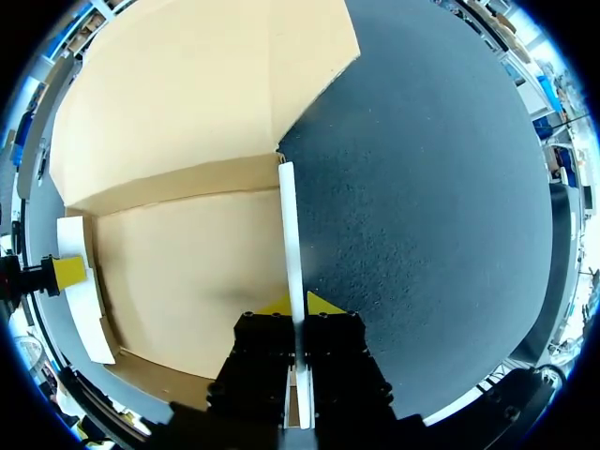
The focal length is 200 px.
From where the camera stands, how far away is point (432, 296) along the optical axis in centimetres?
11.1

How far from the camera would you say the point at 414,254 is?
4.35 inches

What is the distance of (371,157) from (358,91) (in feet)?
0.169

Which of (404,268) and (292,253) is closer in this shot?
(292,253)

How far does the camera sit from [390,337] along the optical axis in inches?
4.32

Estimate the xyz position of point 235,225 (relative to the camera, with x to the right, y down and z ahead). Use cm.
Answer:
(-3.8, 0.0, 11.0)

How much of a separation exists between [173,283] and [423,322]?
17.7 cm

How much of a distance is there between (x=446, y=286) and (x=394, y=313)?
0.156ft

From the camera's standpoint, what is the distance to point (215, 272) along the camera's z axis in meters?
0.110

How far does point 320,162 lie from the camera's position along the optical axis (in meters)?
0.109

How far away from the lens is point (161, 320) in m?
0.111

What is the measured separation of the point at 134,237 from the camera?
0.353 feet

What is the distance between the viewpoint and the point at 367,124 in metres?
0.110

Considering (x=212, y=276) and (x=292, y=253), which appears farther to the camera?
(x=212, y=276)

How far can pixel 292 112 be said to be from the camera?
109mm

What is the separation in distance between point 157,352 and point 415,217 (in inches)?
9.35

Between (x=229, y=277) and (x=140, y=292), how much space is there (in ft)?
0.280

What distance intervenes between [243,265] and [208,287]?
0.095ft

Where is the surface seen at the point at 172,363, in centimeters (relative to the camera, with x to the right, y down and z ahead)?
(-11.6, 12.3, 11.5)

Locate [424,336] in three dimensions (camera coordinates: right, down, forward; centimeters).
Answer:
(9.2, 8.3, 11.1)
